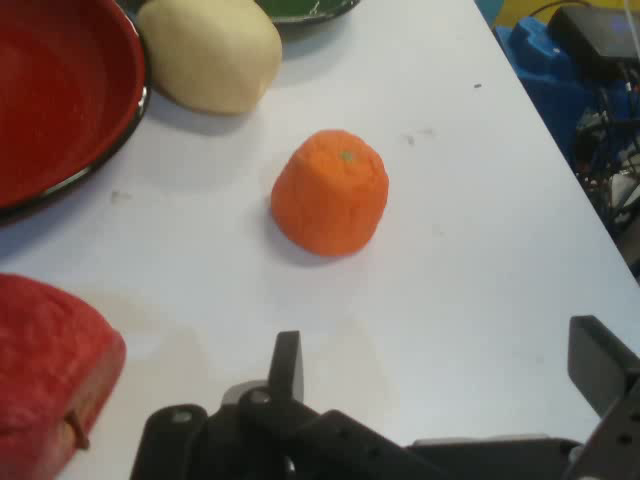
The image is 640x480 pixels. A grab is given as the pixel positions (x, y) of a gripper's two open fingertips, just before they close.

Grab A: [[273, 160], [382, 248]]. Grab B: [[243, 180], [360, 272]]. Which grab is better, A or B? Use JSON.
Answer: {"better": "A", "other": "slips"}

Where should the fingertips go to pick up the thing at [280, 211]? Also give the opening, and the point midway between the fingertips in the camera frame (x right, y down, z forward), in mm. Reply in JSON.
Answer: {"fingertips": [[260, 173], [395, 229]], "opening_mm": 82, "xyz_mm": [4, -21, 340]}

